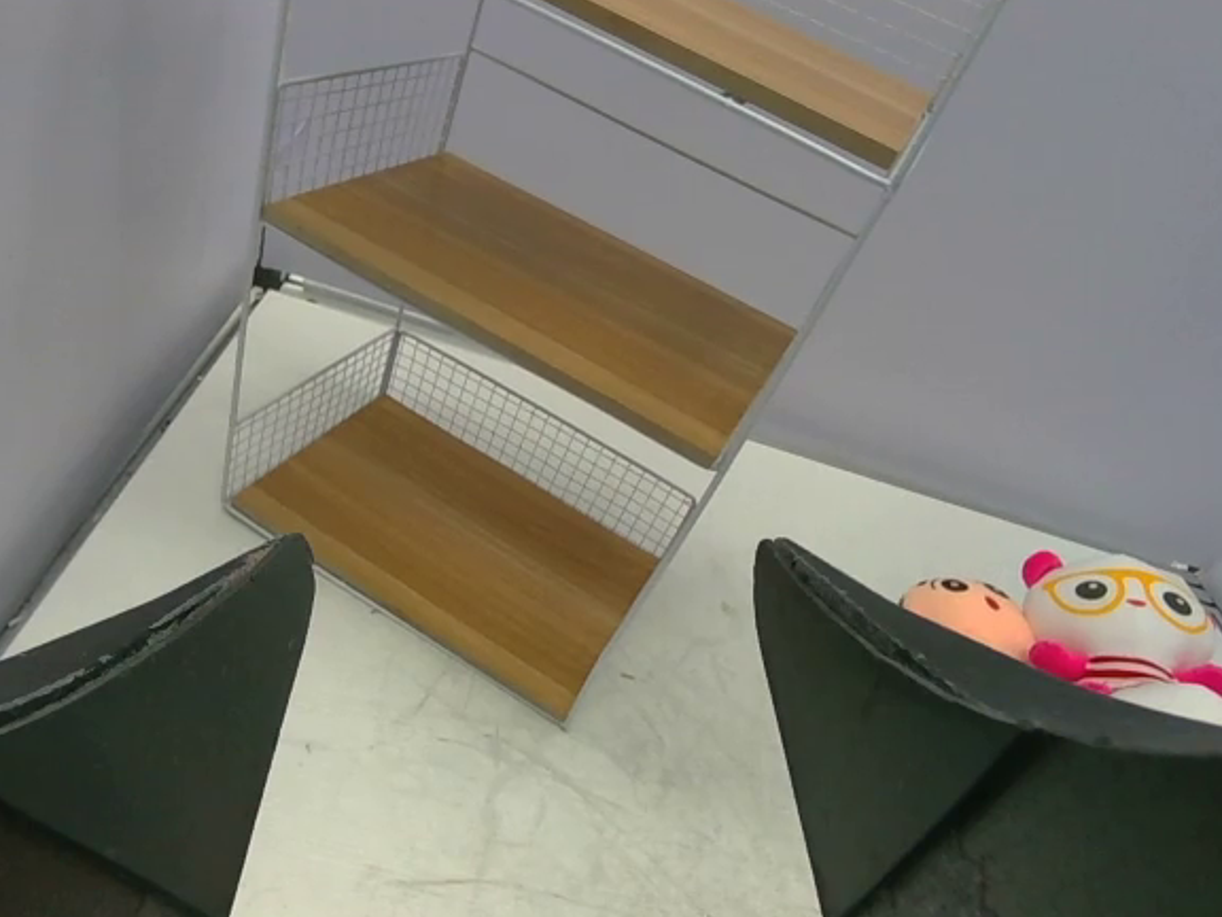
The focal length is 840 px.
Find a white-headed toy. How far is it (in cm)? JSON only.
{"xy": [1116, 627], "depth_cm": 62.4}
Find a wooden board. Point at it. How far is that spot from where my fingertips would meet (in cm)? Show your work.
Where the fingertips would meet: at (536, 553), depth ≈ 14.9 cm
Wooden board: at (607, 321), depth ≈ 48.2 cm
Forward = object depth − fingertip depth = 48.2 − 14.9 = 33.3 cm
Right of the fingertips ≈ 3.0 cm
Down from the fingertips ≈ -9.5 cm
Distance = √(forward² + right² + down²) = √(33.3² + 3.0² + (-9.5)²) = 34.8 cm
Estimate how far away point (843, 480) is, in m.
0.909
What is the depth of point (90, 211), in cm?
50.2
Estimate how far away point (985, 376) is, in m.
0.896
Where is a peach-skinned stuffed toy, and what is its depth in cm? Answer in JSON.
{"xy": [981, 612], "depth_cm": 65.7}
